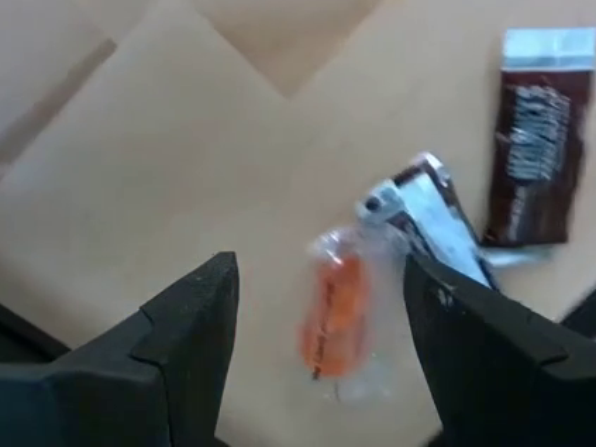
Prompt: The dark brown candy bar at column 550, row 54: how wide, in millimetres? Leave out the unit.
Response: 26

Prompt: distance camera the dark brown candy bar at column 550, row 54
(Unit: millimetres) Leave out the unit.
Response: 136

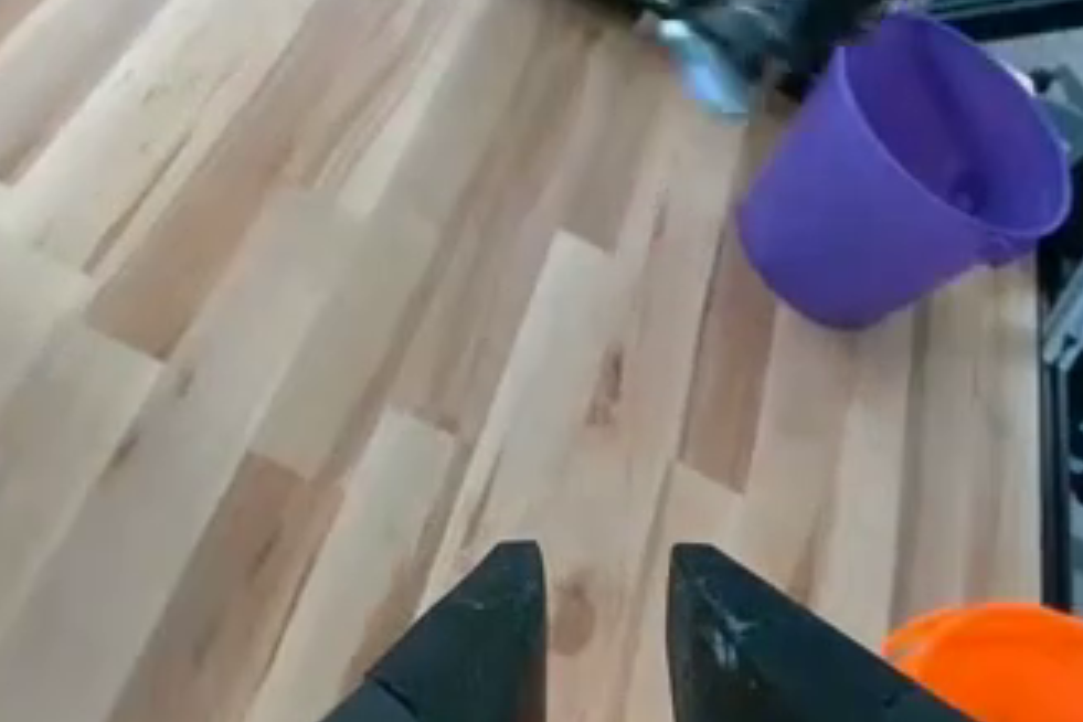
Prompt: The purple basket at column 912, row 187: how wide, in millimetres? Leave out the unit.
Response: 116

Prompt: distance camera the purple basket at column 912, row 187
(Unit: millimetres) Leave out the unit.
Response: 508

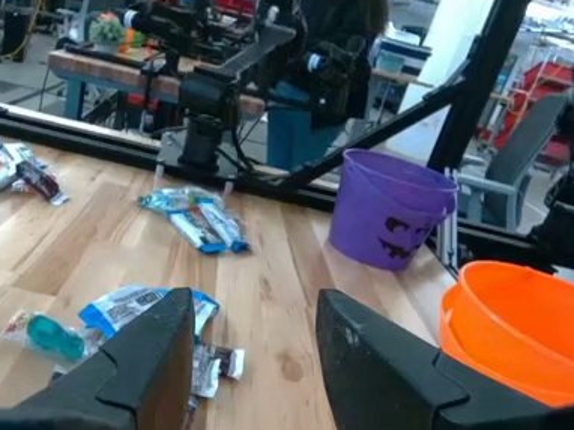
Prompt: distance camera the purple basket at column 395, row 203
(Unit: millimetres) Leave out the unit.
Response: 575

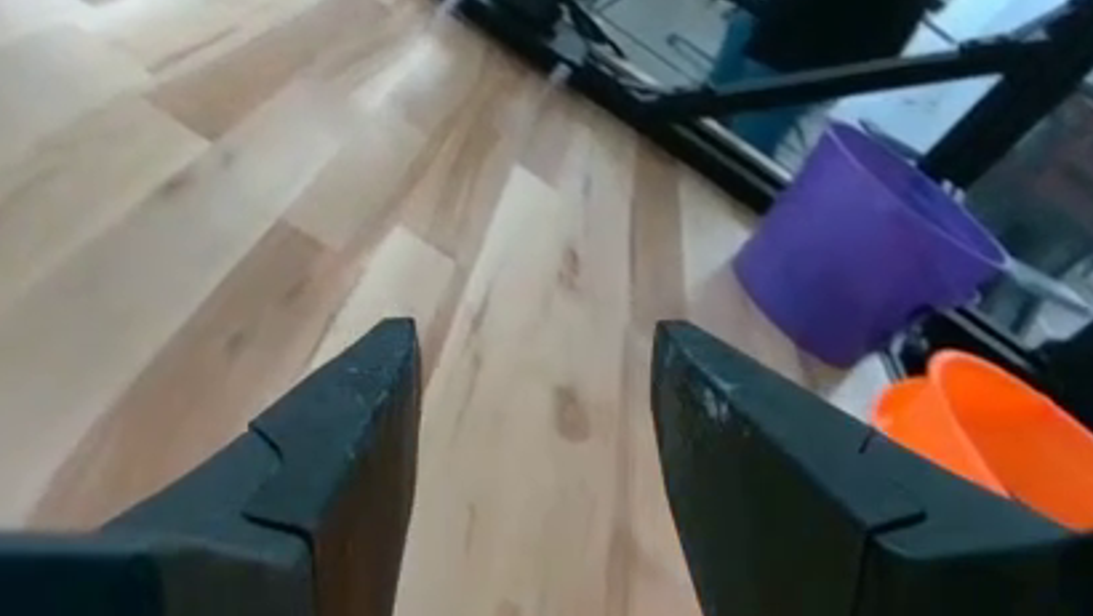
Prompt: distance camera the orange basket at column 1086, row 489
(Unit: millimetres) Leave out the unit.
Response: 354

